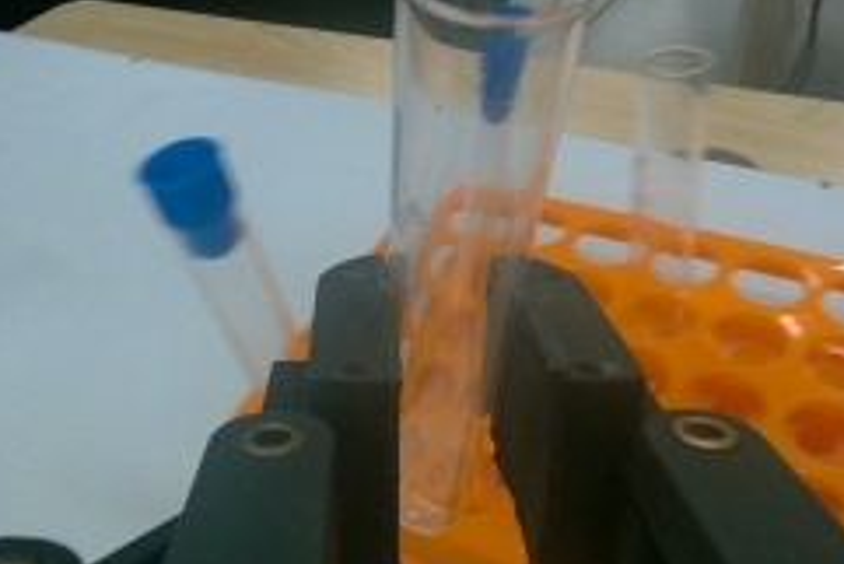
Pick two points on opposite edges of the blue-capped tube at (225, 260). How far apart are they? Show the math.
Real size ≈ 1.5 cm
Opposite edges: (193, 278), (258, 243)
Size in the image = √((258 − 193)² + (278 − 243)²) = 74 px
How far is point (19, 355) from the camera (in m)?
0.300
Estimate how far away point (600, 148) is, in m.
0.345
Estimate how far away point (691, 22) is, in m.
1.908
